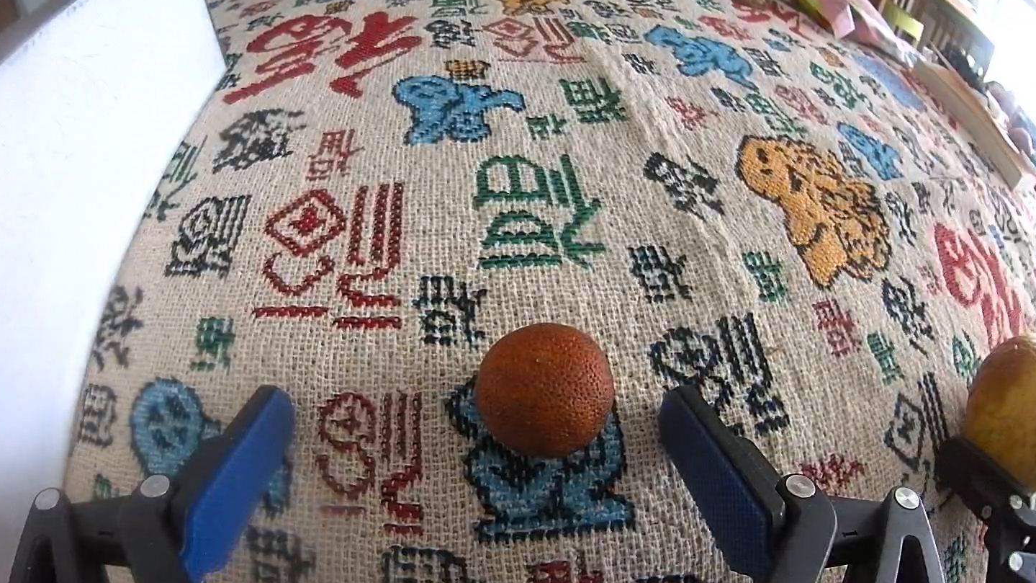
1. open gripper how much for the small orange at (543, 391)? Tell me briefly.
Best guess: 3.1 centimeters.
